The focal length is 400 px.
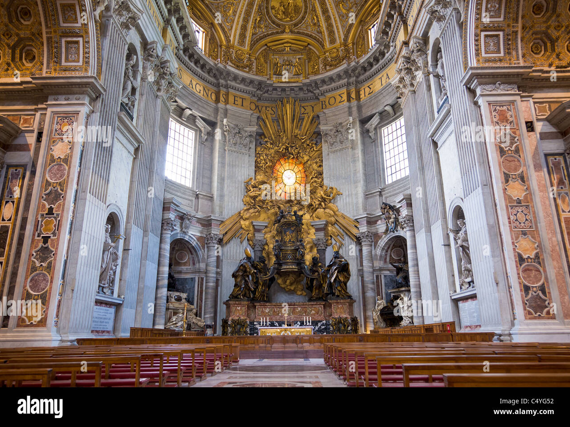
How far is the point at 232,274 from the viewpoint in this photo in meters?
16.2

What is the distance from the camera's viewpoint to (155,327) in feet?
44.6

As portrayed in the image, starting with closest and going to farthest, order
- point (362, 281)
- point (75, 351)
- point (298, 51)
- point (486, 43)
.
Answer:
point (75, 351) < point (486, 43) < point (362, 281) < point (298, 51)

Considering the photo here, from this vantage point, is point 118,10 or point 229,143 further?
point 229,143

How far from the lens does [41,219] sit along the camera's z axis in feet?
28.2

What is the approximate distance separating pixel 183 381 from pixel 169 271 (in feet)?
41.1

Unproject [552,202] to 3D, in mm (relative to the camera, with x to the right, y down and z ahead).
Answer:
(5770, -236, 8521)

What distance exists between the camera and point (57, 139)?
29.9 ft

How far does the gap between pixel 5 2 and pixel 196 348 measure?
33.2ft

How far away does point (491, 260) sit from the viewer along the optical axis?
8289mm

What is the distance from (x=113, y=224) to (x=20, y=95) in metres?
3.88

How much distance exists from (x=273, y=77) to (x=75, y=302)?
1690cm

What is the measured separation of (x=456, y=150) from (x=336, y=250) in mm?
7288

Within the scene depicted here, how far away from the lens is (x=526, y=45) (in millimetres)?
9818

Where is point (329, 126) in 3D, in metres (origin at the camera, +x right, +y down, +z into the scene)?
(2.22, -4.37, 19.89)

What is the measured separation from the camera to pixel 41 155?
904 cm

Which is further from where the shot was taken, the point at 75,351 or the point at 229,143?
the point at 229,143

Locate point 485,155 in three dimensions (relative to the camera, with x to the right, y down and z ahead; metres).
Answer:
(4.50, -1.30, 8.88)

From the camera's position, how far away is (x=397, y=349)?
3762 millimetres

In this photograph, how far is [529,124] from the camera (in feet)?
30.0

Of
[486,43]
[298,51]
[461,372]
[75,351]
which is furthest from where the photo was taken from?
[298,51]

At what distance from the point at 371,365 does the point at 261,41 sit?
69.7ft

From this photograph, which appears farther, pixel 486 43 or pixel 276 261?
pixel 276 261
